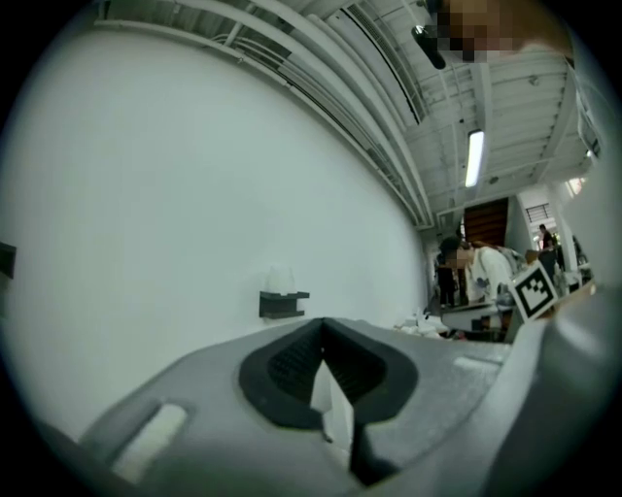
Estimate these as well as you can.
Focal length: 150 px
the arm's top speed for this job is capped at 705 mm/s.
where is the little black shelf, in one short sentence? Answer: the little black shelf is on the white wall.
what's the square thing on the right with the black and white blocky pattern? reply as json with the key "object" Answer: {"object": "fiducial marker"}
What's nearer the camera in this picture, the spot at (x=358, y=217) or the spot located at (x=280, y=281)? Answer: The spot located at (x=280, y=281).
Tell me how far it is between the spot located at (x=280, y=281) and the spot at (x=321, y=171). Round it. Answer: 86 centimeters.
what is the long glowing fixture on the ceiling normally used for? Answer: lighting the room
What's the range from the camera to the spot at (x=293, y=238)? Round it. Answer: 75 centimeters.
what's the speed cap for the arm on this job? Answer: 705 mm/s
